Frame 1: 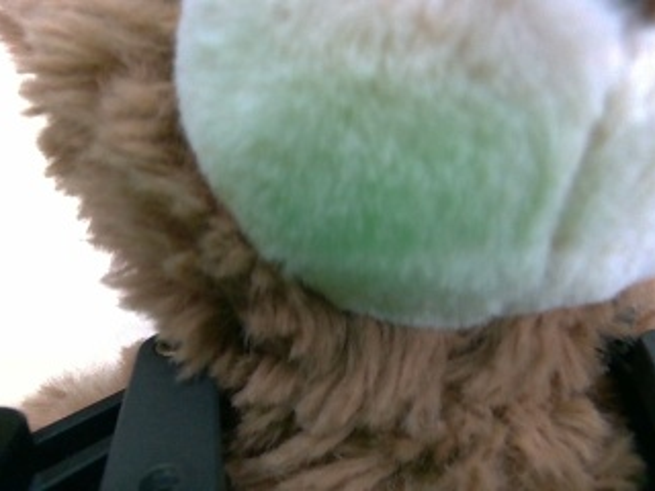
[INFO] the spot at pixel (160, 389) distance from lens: 6.8 cm
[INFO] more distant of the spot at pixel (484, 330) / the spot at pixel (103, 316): the spot at pixel (103, 316)
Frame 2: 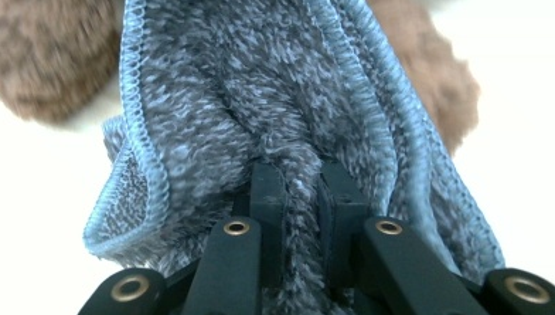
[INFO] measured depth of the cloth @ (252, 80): 9.4 cm
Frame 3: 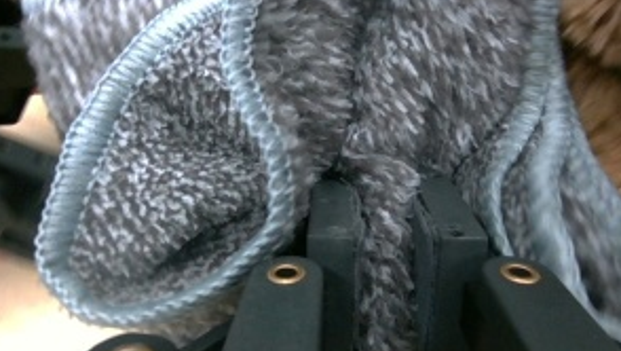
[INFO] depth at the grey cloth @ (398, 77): 10.5 cm
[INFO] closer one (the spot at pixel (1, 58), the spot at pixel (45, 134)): the spot at pixel (1, 58)
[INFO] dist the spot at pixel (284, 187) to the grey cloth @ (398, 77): 3.8 cm
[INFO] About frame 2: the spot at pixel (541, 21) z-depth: 18.1 cm
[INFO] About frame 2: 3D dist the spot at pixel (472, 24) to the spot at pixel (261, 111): 15.7 cm
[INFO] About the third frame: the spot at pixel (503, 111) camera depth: 11.2 cm
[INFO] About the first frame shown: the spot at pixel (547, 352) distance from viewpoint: 6.7 cm
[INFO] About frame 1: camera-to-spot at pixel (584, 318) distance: 6.9 cm
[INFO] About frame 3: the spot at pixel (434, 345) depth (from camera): 8.3 cm
